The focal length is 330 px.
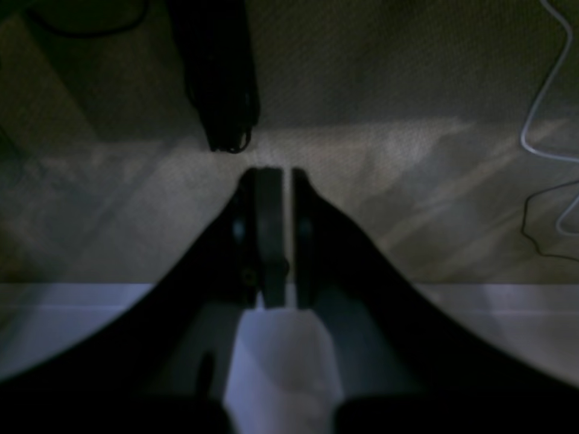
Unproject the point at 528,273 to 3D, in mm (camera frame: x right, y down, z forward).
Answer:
(753, 180, 1047)

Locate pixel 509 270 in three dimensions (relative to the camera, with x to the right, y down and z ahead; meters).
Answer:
(0.692, 0.170, 1.043)

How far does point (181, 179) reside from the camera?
79.9 cm

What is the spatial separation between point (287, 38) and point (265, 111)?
0.14m

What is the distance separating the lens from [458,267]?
1041 mm

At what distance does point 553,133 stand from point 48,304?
1.59m

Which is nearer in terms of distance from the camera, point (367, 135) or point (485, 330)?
point (367, 135)

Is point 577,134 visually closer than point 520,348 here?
Yes

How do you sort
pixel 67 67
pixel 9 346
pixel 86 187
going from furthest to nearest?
pixel 9 346
pixel 86 187
pixel 67 67

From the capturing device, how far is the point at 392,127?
66.9 cm

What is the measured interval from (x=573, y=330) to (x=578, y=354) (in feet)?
0.24

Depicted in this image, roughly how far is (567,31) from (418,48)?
0.23 m

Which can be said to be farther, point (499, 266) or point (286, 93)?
point (499, 266)

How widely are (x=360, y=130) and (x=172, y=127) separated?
1.274 ft

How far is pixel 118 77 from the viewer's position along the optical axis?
2.003 ft

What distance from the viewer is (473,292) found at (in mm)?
1107

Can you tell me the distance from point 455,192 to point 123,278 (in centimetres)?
109.3

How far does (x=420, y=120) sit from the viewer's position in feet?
2.15

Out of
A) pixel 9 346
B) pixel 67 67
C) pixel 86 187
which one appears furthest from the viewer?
pixel 9 346

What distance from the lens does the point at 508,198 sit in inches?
31.75

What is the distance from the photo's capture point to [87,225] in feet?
3.10

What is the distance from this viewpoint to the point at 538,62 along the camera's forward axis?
1.833 feet

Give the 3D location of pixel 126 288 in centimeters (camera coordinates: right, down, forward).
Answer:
(-60.3, 26.5, 121.6)
